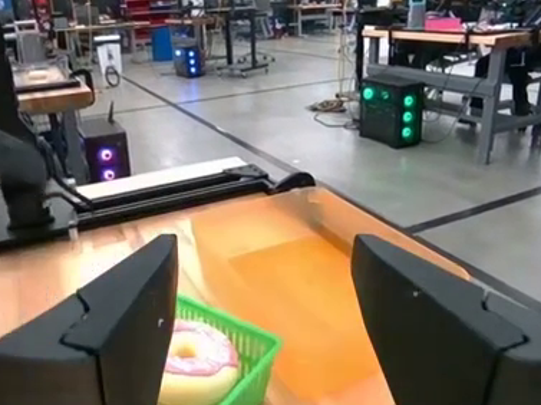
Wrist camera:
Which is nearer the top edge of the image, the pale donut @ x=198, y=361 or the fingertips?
The fingertips are nearer the top of the image than the pale donut @ x=198, y=361.

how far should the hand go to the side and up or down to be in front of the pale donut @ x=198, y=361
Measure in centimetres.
Depth aside, aligning with the pale donut @ x=198, y=361 needs a move of 3.1 cm left and 18.0 cm down.

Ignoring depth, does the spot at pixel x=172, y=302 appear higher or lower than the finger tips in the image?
In the image, the spot at pixel x=172, y=302 appears lower than the finger tips.

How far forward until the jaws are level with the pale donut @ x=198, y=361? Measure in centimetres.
Looking down the gripper's axis, the fingertips are behind the pale donut @ x=198, y=361 by 16.2 cm.

